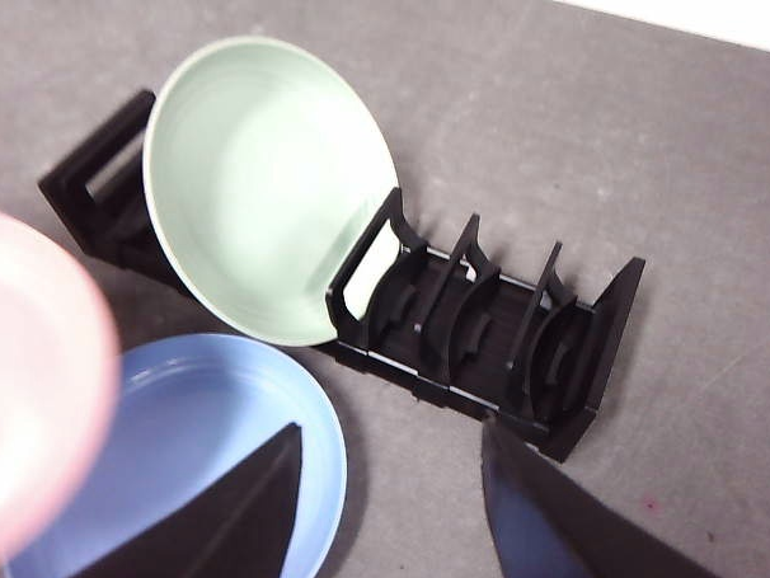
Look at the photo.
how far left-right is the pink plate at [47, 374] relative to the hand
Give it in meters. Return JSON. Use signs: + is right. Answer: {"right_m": -0.181}
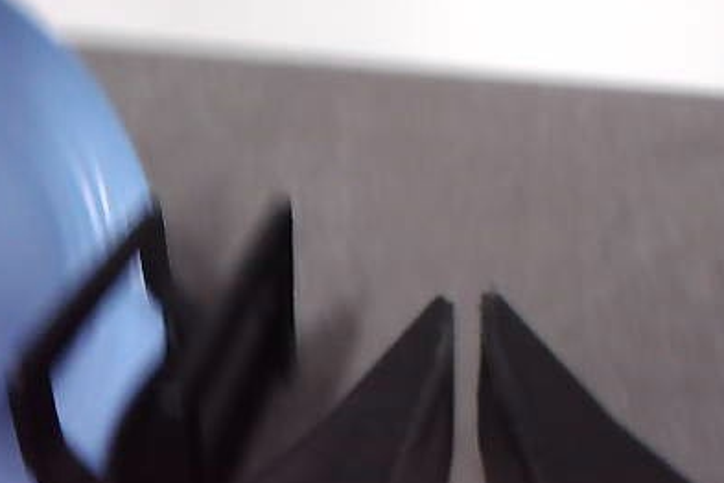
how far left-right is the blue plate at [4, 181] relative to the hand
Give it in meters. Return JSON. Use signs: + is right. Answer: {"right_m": -0.187}
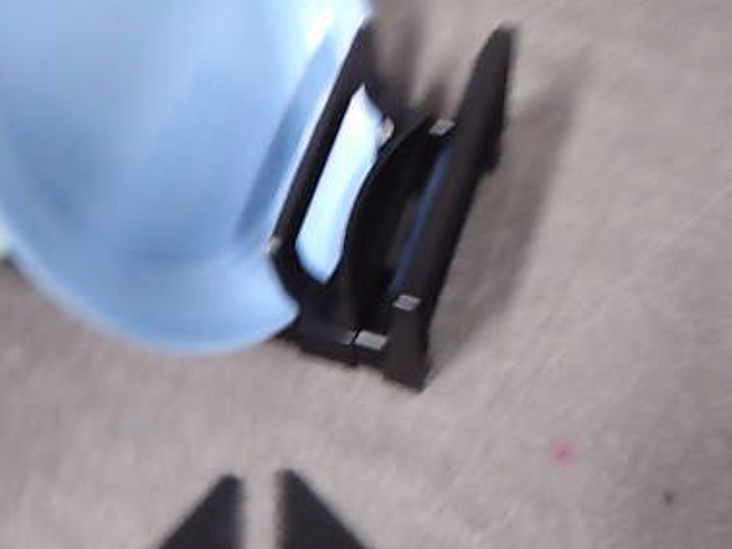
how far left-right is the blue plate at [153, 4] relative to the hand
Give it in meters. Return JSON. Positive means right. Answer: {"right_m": -0.039}
